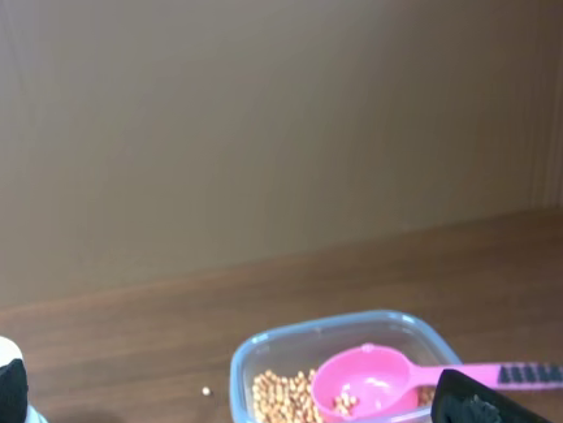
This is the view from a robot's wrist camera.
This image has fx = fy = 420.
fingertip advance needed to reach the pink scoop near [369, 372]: 183mm
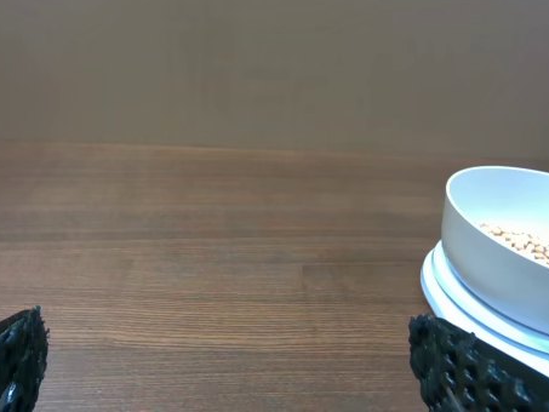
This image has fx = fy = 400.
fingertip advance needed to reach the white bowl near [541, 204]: 242mm
